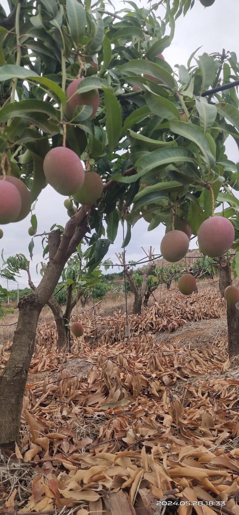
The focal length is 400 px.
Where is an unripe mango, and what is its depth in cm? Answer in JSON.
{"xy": [64, 170], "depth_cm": 76.6}
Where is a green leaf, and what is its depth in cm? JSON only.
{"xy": [157, 162], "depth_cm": 84.6}
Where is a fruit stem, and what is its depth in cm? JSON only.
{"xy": [63, 79], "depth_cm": 81.6}
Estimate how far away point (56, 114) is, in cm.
80.2
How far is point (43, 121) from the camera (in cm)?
80.9
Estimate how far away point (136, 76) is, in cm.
94.4
